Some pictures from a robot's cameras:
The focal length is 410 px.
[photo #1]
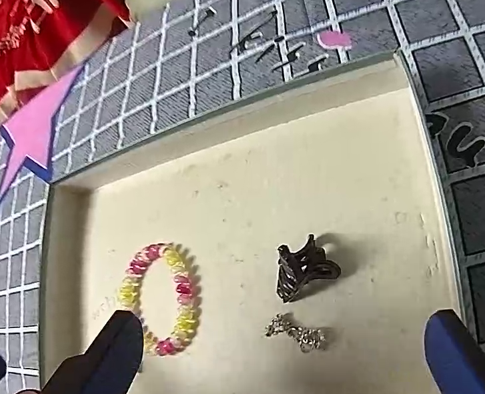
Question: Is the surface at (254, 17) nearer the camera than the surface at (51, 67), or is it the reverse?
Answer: The surface at (254, 17) is closest.

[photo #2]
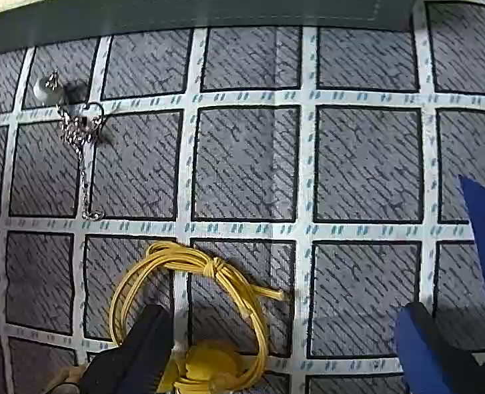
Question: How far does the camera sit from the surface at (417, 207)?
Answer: Its depth is about 4.5 inches.

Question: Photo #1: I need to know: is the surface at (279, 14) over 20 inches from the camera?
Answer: no

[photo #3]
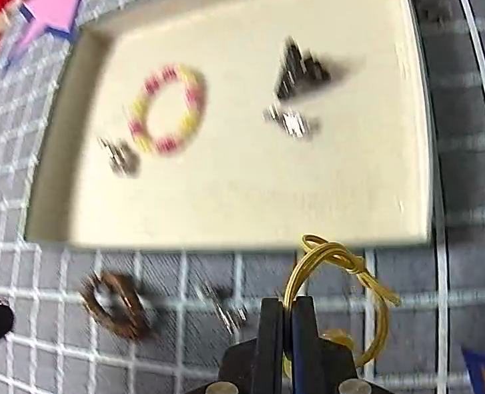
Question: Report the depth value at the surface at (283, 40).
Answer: It's 10.9 inches away.

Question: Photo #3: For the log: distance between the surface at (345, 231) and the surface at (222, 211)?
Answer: Best guess: 3.1 inches.

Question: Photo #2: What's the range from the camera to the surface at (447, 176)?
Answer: It's roughly 4.5 inches from the lens.

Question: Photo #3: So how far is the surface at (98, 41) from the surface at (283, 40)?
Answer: Straight line: 7.8 inches.

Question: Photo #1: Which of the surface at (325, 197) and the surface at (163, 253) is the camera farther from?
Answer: The surface at (163, 253) lies farther out.

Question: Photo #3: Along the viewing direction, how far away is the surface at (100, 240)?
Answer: Maybe 11.7 inches.

